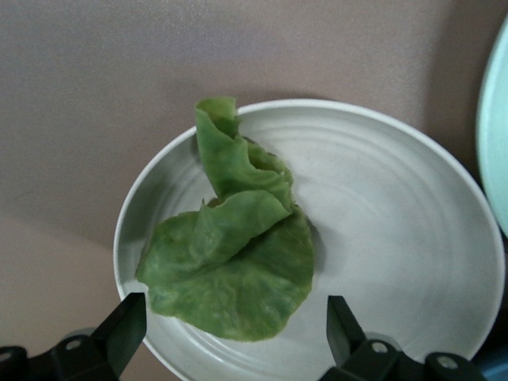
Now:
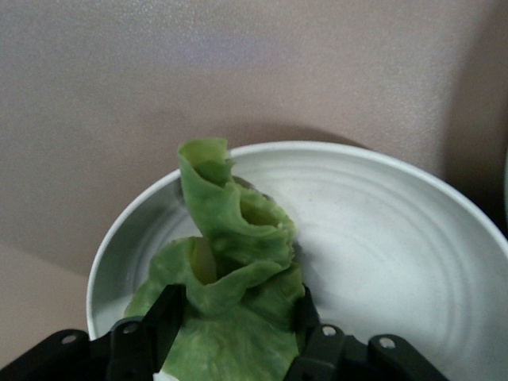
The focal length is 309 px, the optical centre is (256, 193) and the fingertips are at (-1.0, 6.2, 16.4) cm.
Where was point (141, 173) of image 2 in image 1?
[159, 138]
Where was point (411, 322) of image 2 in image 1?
[400, 271]
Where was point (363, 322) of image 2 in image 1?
[356, 271]
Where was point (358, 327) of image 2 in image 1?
[352, 276]
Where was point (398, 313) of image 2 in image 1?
[388, 263]
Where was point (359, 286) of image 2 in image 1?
[353, 237]
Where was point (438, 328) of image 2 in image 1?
[424, 275]
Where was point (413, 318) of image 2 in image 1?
[402, 267]
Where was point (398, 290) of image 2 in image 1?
[388, 240]
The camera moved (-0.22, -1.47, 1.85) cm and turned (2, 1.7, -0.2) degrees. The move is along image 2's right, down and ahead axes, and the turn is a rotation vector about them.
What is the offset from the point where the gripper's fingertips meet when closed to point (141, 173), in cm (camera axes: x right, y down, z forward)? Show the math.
Same point in image 1: (159, 138)
Lens distortion: small
Corrected for the turn = (159, 138) rotated by (-2, -1.7, 0.2) degrees = (150, 148)
Parallax in y = 148 - 173 = -25 px
Pixels from centre = 148 - 193 = -45 px
Depth = (focal length * move down - pixels from centre * move ahead) / parallax = (309 * (-1.47) - (-45) * 1.85) / (-25) = (-454.23 - (-83.25)) / (-25) = -370.98 / (-25) = 14.8 cm
Right of the camera = (x - centre x) * depth / focal length = (141 - 256) * 14.8 / 309 = -5.5 cm
Down from the camera = (y - centre y) * depth / focal length = (173 - 193) * 14.8 / 309 = -1.0 cm
From the fingertips = (right, down, depth) - fingertips = (-5.5, -1.0, 14.8) - (-1.0, 6.2, 16.4) = (-4.5, -7.2, -1.6) cm
Between the fingers? no
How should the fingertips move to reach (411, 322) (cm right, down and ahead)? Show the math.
Same point in image 1: (400, 271)
Lens distortion: small
Corrected for the turn = (400, 271) rotated by (-2, -1.7, 0.2) degrees = (390, 282)
Parallax in y = 282 - 322 = -40 px
Pixels from centre = 282 - 193 = 89 px
Depth = (focal length * move down - pixels from centre * move ahead) / parallax = (309 * (-1.47) - 89 * 1.85) / (-40) = (-454.23 - 164.65) / (-40) = -618.88 / (-40) = 15.5 cm
Right of the camera = (x - centre x) * depth / focal length = (411 - 256) * 15.5 / 309 = 7.8 cm
Down from the camera = (y - centre y) * depth / focal length = (322 - 193) * 15.5 / 309 = 6.5 cm
From the fingertips = (right, down, depth) - fingertips = (7.8, 6.5, 15.5) - (-1.0, 6.2, 16.4) = (8.8, 0.3, -0.9) cm
Between the fingers? no
